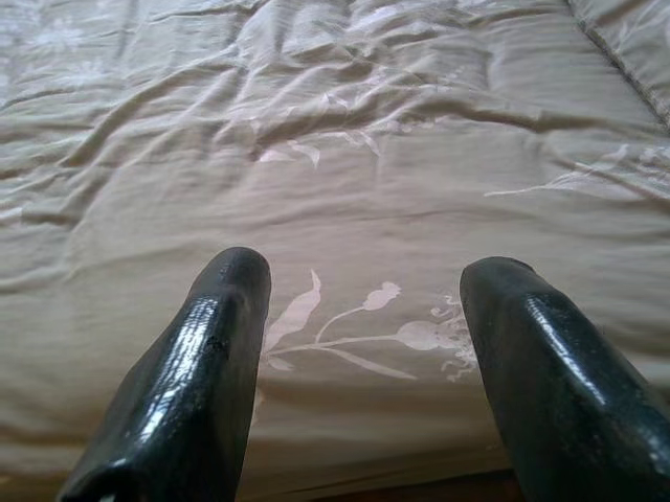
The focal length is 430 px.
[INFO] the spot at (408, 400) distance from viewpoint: 0.281 meters
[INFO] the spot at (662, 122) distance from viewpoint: 0.372 meters
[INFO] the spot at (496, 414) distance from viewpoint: 0.086 meters
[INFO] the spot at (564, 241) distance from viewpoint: 0.315 meters
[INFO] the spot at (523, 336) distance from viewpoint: 0.072 meters
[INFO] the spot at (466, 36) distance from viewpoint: 0.489 meters
